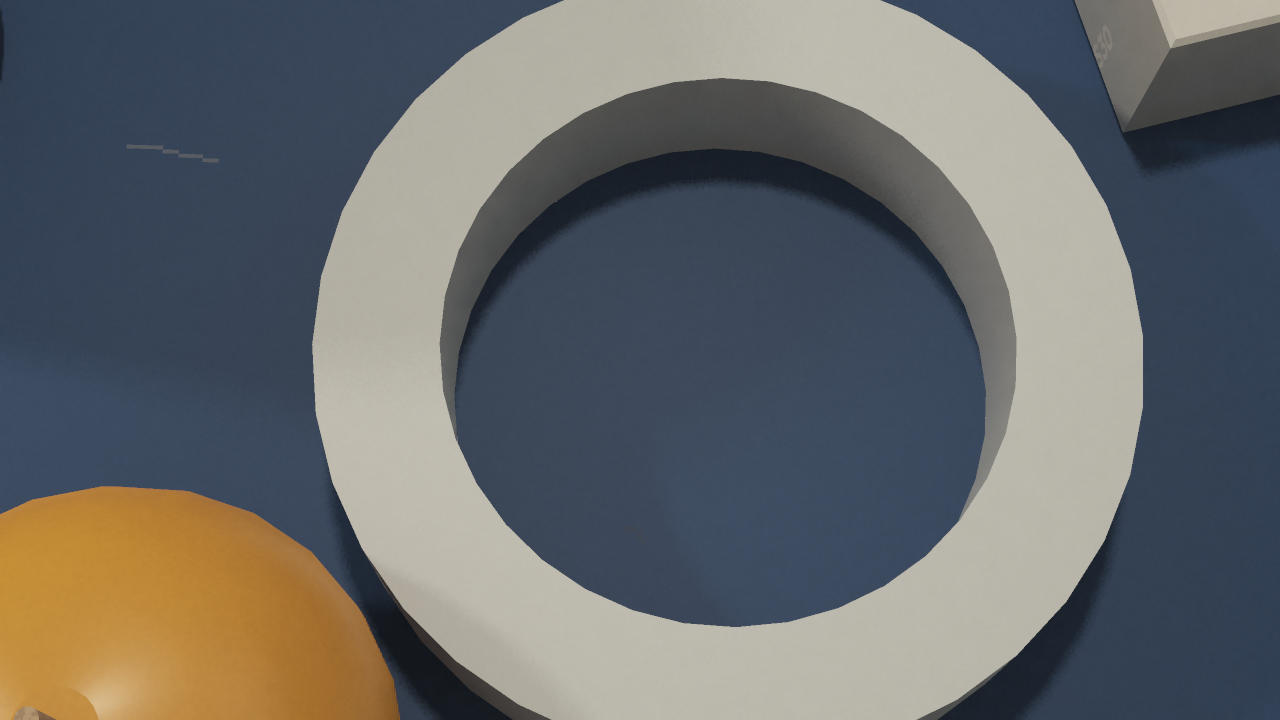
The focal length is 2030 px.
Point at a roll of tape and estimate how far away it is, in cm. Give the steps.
Position in the image: (830, 116)
Opposite edges: (313, 359), (1142, 359)
Size in the image = 1142 - 313 = 829 px
Real size ≈ 10.9 cm
Depth = focal length * real size / size in the image = 2030 * 10.9 / 829 = 26.7 cm
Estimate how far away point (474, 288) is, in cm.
29.0
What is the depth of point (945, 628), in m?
0.256
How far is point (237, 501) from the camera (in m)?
0.285
